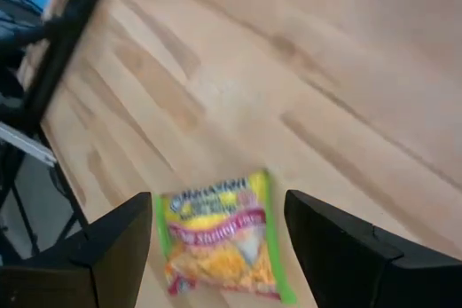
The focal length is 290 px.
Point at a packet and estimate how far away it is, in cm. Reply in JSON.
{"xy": [220, 241], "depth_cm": 26.3}
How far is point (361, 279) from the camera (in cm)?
7.1
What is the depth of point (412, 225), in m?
0.219
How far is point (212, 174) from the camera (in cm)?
33.3
